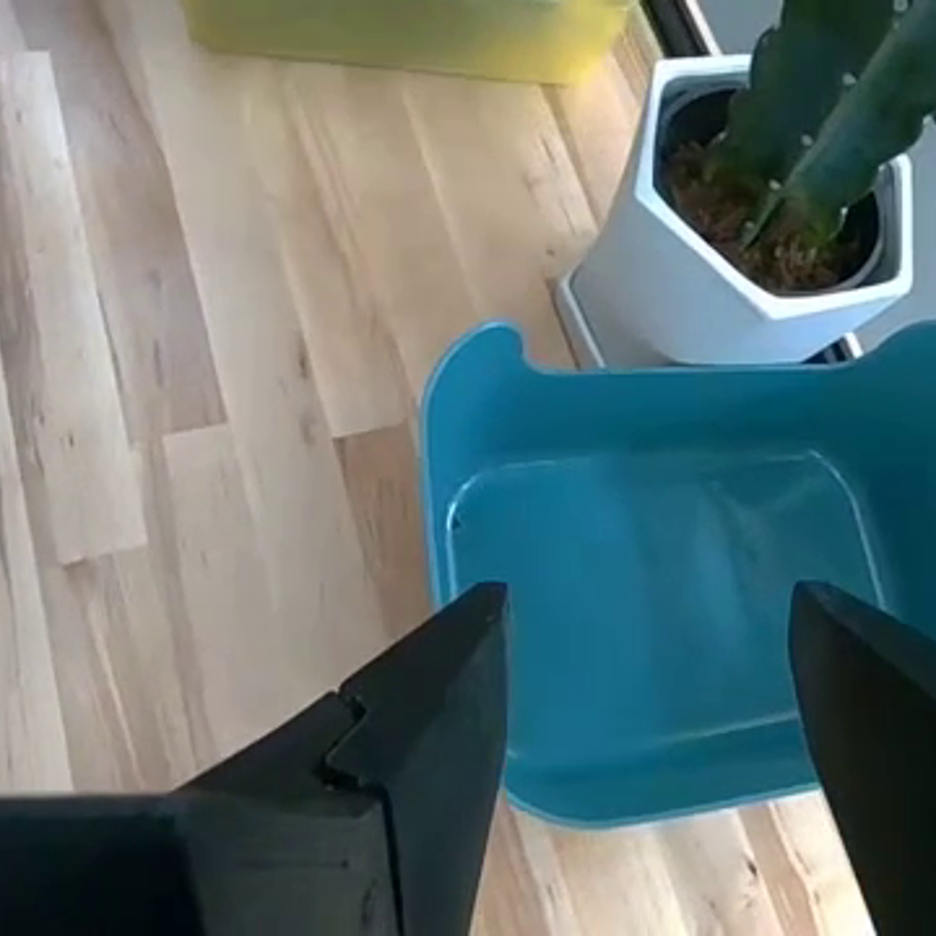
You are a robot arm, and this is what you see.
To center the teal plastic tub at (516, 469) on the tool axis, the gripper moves 4.5 cm to the left and 9.2 cm down.
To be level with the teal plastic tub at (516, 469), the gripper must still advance 30.2 cm.
